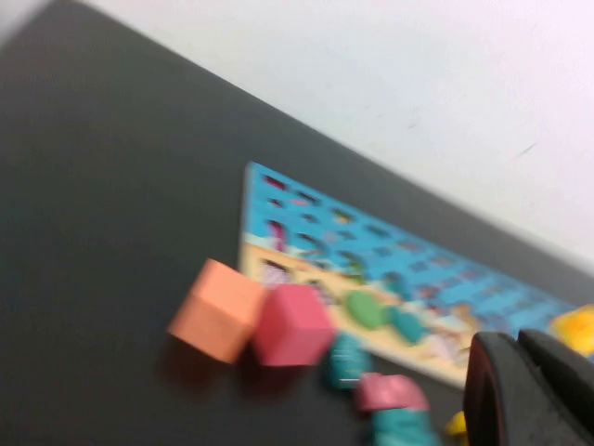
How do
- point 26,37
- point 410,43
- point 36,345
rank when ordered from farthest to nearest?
point 410,43
point 26,37
point 36,345

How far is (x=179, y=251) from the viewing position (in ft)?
1.186

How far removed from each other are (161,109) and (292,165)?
13.2cm

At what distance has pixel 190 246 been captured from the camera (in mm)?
370

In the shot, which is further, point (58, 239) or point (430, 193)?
point (430, 193)

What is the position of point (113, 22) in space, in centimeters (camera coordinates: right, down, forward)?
(-19.4, -21.5, 59.5)

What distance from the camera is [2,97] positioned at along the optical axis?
0.394 meters

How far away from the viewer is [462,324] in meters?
0.459

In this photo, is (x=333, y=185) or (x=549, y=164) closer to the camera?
(x=333, y=185)

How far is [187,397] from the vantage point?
0.924 ft

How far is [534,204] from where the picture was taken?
28.99 inches

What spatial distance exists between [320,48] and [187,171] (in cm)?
25.0

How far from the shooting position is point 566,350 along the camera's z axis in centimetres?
10.3

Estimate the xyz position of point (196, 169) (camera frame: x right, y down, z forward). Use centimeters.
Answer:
(-8.2, -4.7, 44.8)

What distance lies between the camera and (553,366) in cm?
9.6

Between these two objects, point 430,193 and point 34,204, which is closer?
point 34,204

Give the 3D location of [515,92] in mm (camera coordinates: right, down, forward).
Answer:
(245, -154, 644)

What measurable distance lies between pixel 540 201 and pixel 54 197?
23.72 inches

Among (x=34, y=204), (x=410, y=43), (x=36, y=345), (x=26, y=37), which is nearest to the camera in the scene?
(x=36, y=345)

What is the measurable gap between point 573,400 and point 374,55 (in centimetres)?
56.9

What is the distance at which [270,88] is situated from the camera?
632 mm

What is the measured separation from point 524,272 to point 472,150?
159mm

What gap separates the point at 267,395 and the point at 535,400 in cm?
23.8
